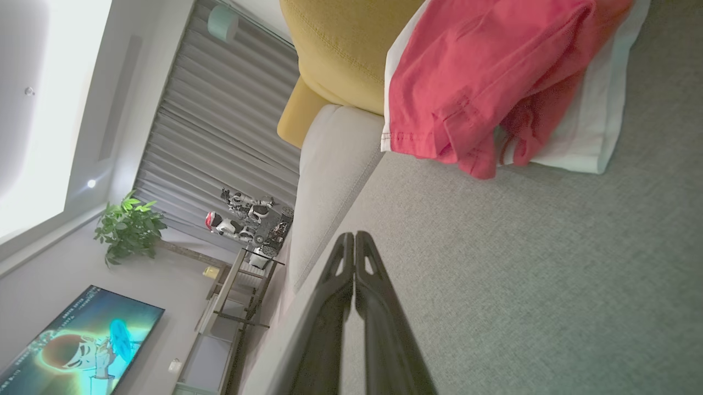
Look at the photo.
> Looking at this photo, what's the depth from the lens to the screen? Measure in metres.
~2.08 meters
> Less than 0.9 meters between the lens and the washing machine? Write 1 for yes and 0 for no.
There isn't a washing machine in this view.
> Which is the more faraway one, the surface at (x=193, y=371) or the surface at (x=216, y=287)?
the surface at (x=216, y=287)
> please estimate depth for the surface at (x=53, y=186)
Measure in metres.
~2.58 meters
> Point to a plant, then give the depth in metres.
(x=129, y=227), 2.96 meters
